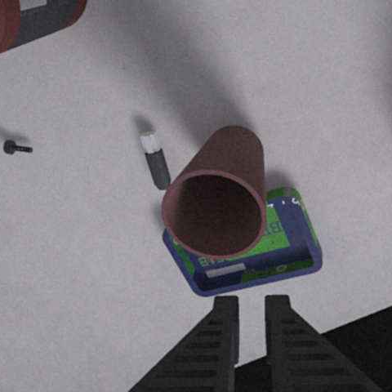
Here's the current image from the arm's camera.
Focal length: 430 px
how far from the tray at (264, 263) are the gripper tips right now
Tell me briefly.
About 250 millimeters straight-line.

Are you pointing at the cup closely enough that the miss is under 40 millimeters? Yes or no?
Yes

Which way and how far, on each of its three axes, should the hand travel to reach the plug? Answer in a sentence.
The move is 75 millimeters left, 17 millimeters up and 208 millimeters forward.

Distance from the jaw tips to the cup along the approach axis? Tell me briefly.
About 181 millimeters.

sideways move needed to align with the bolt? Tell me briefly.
Looks like 197 millimeters left.

